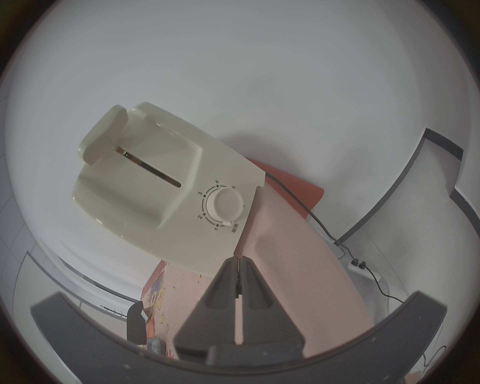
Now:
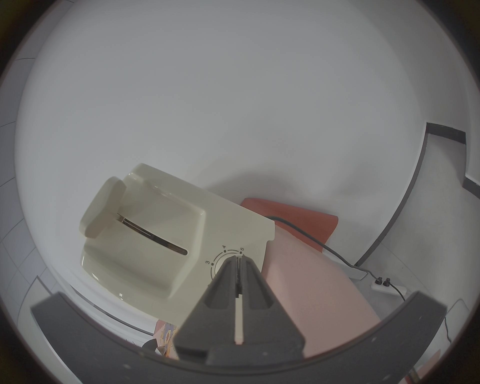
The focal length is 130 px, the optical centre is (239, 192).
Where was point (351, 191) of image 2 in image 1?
[340, 169]
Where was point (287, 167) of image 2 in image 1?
[284, 132]
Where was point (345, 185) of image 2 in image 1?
[336, 161]
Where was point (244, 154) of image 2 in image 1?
[243, 113]
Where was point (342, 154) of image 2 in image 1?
[337, 131]
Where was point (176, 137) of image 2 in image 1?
[178, 89]
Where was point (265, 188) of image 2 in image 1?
[259, 150]
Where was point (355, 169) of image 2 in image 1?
[348, 148]
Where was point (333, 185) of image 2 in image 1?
[325, 159]
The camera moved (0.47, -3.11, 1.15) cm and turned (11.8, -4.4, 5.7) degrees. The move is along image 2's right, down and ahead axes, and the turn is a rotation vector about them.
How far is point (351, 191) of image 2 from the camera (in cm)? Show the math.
Match in image 1: (340, 169)
Lens distortion: too large to triangulate
Estimated depth ≈ 29.3 cm
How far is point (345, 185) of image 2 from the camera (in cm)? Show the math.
Match in image 1: (336, 161)
Lens distortion: too large to triangulate
Estimated depth ≈ 28.5 cm
